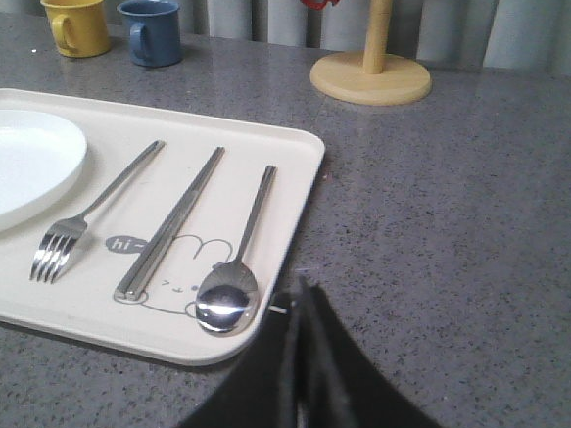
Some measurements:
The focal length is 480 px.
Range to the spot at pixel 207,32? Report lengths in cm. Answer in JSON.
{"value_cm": 73}
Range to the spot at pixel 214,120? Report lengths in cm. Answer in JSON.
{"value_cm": 47}
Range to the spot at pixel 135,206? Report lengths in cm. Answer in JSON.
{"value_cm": 38}
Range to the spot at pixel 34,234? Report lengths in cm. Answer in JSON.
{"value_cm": 35}
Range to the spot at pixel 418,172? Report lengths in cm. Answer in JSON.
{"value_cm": 43}
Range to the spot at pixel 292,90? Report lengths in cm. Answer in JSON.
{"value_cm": 56}
